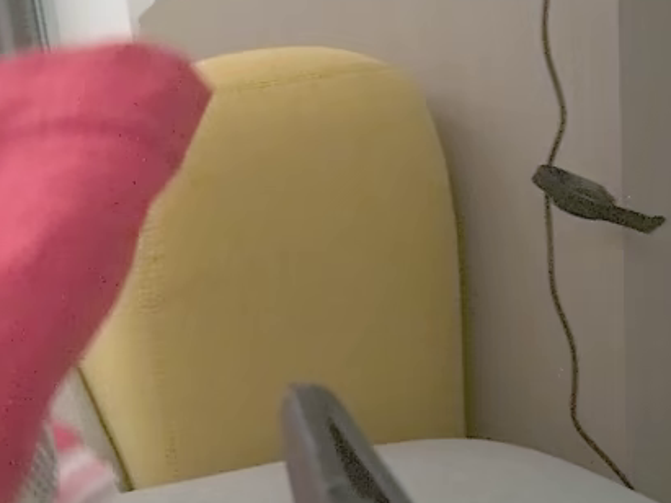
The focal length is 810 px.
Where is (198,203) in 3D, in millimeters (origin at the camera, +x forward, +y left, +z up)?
(670, 111, 41)

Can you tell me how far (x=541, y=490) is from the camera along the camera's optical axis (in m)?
0.554

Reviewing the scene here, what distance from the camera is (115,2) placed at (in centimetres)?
206.1

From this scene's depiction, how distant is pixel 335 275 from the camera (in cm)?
71.8

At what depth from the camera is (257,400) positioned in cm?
70.6

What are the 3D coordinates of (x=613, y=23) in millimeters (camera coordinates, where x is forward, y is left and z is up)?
(611, -175, 147)

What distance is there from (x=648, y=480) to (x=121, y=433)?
1.514 feet

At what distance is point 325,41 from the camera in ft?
3.316

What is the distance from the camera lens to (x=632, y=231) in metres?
0.631

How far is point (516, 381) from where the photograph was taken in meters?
0.739

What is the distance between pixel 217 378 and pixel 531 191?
28.7 centimetres

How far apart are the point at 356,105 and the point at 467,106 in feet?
0.326

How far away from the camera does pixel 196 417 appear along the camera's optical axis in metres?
0.694

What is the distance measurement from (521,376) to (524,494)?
7.72 inches

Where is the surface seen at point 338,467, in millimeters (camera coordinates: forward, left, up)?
(96, -1, -25)

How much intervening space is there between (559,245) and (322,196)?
18.3cm

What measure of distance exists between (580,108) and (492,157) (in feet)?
0.339

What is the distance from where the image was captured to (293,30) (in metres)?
1.099
